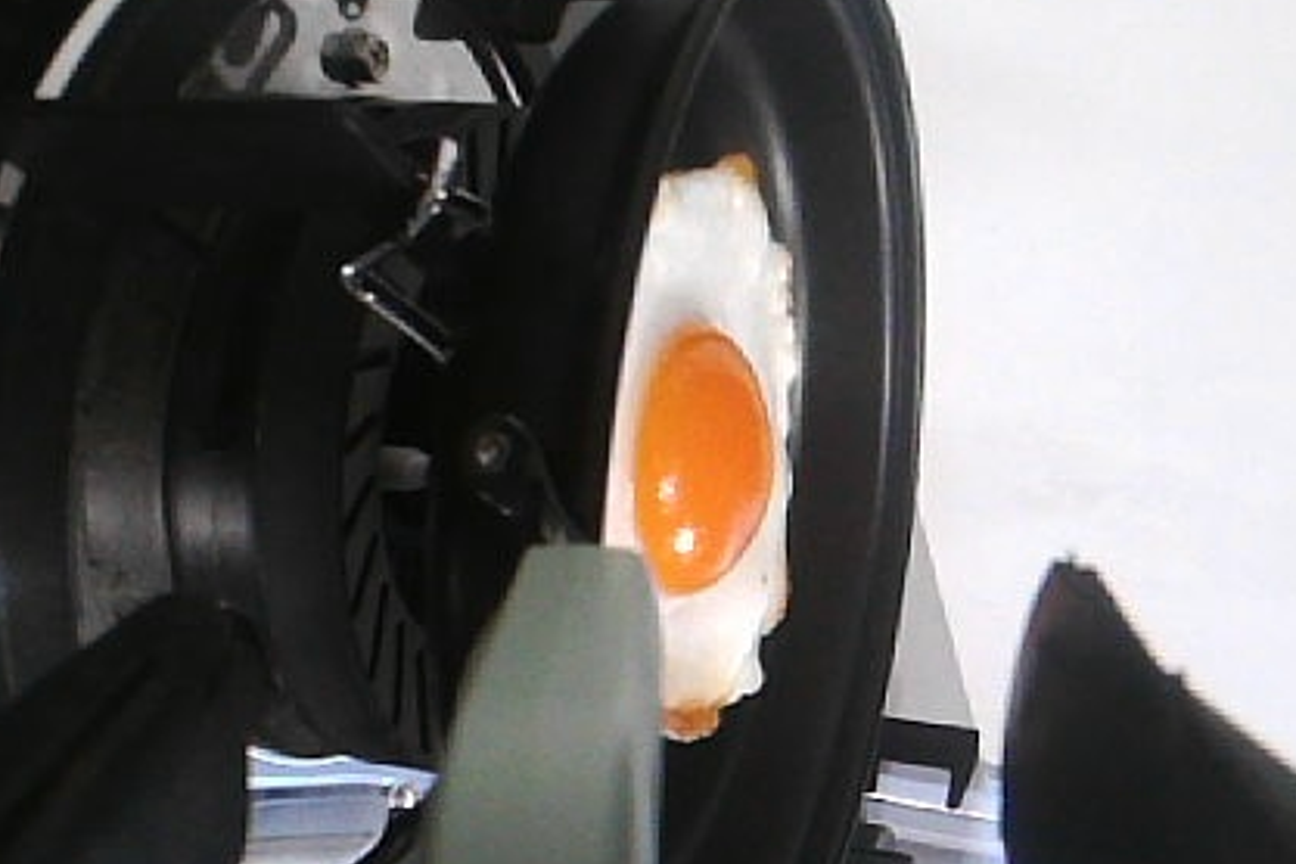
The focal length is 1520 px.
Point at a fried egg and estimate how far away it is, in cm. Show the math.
Location: (700, 467)
Opposite edges: (685, 738), (716, 167)
Span in the image = sqrt((716 - 685)**2 + (738 - 167)**2) = 572 px
True span ~ 9.0 cm
Depth = focal length * true span / span in the image = 1520 * 9.0 / 572 = 23.9 cm
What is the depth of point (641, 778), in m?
0.098
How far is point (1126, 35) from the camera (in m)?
0.515
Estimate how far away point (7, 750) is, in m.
0.085
